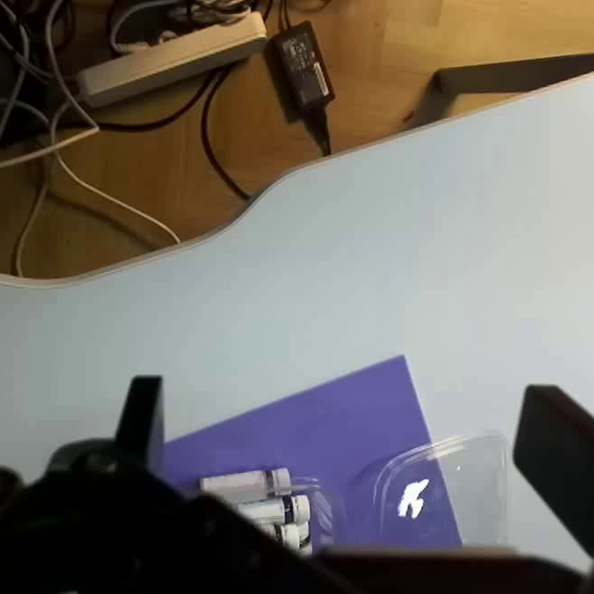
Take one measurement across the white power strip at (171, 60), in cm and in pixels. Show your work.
Real span: about 31.0 cm
Edges: (81, 91), (265, 29)
Apparent span = sqrt((265 - 81)^2 + (91 - 29)^2) = 194 px
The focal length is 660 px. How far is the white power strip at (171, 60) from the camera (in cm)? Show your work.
Distance = focal length * real span / apparent span = 660 * 31.0 / 194 = 105.5 cm
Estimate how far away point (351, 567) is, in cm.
9.3
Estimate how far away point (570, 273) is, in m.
0.55
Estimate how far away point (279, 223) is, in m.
0.51
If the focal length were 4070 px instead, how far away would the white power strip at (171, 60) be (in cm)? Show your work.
Distance = focal length * real span / apparent span = 4070 * 31.0 / 194 = 650.4 cm
